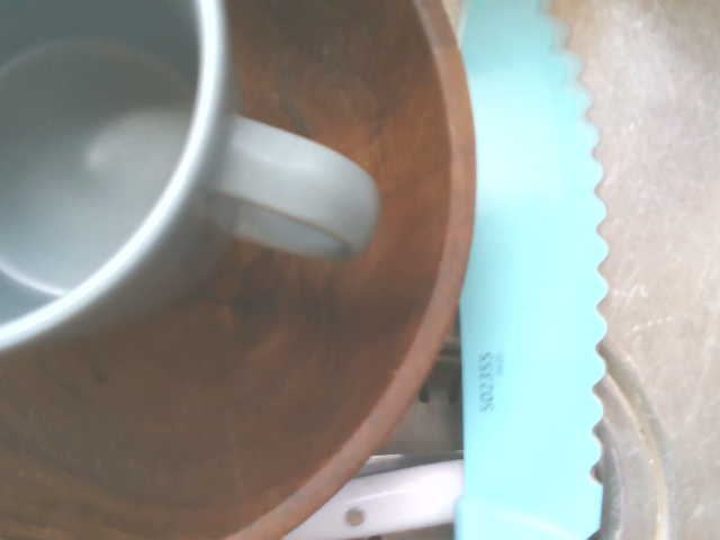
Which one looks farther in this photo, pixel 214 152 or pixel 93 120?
pixel 93 120

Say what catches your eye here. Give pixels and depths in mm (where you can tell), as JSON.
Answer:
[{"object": "brown bowl", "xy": [327, 394]}, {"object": "turquoise knife", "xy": [529, 259]}, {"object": "gray mug", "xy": [102, 158], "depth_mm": 165}, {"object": "white handle", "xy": [394, 497]}]

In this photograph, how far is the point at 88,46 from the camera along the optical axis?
0.539ft

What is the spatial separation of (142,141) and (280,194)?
72mm

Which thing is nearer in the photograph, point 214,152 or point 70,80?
point 214,152

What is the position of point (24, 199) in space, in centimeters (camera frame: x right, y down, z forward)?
(-8.0, -1.5, 16.3)

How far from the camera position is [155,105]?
0.544 feet

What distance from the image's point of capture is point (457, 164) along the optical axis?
0.131 m

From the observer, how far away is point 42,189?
0.164 m

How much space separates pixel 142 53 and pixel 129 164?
1.05 inches

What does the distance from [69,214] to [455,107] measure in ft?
0.312

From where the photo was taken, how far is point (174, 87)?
0.542ft

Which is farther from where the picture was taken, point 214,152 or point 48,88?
point 48,88

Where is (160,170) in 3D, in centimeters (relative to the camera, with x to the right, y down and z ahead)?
(-4.8, -2.3, 16.5)

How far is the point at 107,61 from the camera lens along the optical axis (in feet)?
0.542

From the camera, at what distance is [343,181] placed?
0.361 ft

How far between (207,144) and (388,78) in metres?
0.057

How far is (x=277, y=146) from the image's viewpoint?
0.110 m
